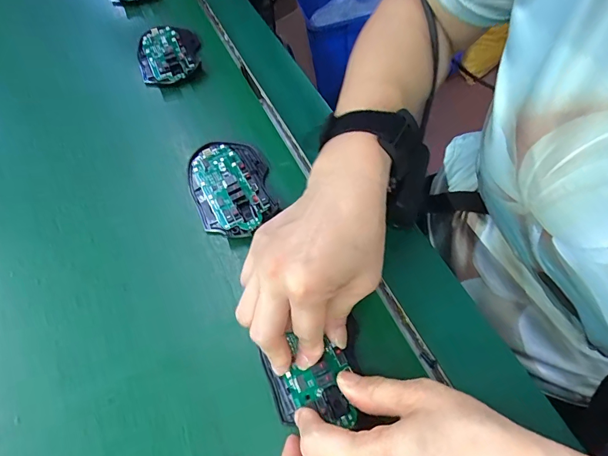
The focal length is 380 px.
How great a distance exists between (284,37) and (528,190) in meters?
1.10

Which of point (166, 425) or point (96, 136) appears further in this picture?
point (96, 136)

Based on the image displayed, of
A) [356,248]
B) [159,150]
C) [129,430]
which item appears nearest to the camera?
[356,248]

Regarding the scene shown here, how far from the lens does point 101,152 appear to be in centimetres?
100.0

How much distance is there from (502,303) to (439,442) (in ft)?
0.72

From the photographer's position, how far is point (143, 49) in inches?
18.55

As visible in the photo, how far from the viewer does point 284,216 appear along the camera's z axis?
0.26m

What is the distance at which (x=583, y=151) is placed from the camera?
0.20 metres

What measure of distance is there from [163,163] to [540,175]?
1.06 m

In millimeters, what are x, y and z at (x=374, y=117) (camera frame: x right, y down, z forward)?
(48, -75, 260)

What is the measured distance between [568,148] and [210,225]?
0.869 feet

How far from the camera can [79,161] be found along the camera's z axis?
97.9cm

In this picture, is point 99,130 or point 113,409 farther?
point 99,130

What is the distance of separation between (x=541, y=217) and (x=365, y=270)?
110 mm

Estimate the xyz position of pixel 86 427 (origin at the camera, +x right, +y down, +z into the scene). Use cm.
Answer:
(-15.1, 13.8, 26.6)

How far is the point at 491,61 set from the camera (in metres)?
0.52

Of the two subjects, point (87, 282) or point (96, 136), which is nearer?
point (87, 282)

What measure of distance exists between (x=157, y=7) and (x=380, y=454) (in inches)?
25.72

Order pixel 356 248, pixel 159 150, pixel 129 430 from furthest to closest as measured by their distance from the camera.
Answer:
pixel 159 150 → pixel 129 430 → pixel 356 248

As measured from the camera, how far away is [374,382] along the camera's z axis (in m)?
0.24

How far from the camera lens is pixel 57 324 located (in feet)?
1.01

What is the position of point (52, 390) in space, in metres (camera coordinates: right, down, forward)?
(-0.184, 0.119, 0.281)

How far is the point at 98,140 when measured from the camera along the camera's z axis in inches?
38.13
